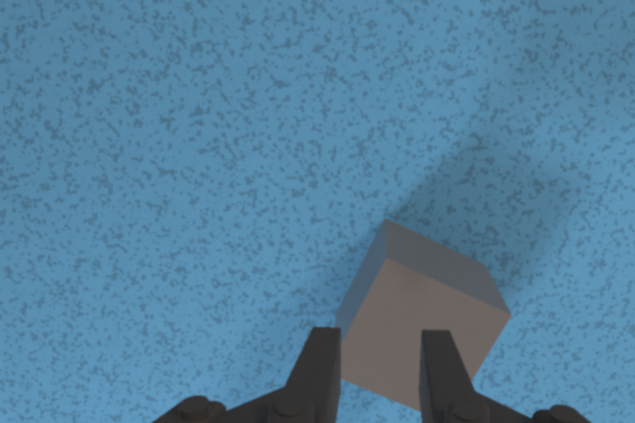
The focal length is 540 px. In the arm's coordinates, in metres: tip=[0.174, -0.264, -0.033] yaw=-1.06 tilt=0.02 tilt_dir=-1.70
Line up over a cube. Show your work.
Cube: pixel (409, 302)
Spot straight below the gripper: (380, 307)
Error right in the picture ~ 0.008 m
Error up in the picture ~ 0.001 m
Picture right, in the arm's axes = (cos(yaw), sin(yaw)) = (cos(-1.06), sin(-1.06)) = (0.489, -0.872)
Picture up, in the arm's axes = (-sin(yaw), cos(yaw)) = (0.872, 0.489)
Move = error right * picture right + error up * picture up = 0.008 * (0.489, -0.872) + 0.001 * (0.872, 0.489) = (0.005, -0.006) m
New position = tip + move = (0.174, -0.264) + (0.005, -0.006) = (0.179, -0.270) m
Length of the move = sqrt(0.005**2 + (-0.006)**2) = 0.008 m
Lined up already (within 0.02 m)? 0.008 < 0.02, so yes
